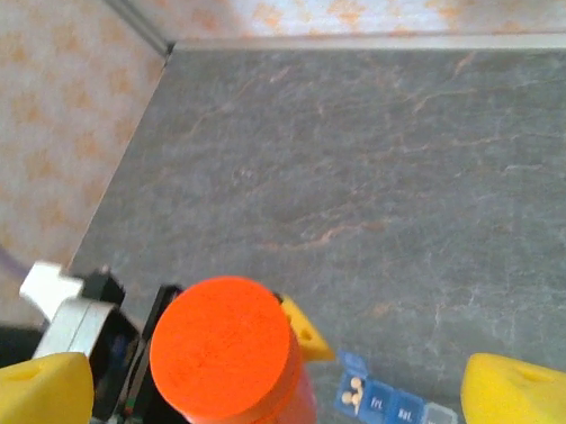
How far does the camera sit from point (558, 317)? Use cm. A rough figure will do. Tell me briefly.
From the lens, point (558, 317) is about 41 cm away.
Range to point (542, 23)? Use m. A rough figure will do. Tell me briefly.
Relative to the camera, point (542, 23) sits at a depth of 0.52 m.
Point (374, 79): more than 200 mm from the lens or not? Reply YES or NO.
YES
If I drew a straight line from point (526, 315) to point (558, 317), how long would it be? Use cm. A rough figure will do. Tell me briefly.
The distance separating point (526, 315) and point (558, 317) is roughly 3 cm.
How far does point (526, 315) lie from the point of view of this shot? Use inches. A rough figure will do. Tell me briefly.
Along the camera's viewing axis, point (526, 315) is 17 in out.
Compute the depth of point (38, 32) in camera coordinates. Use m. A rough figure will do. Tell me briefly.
Measured from the camera, point (38, 32) is 0.71 m away.
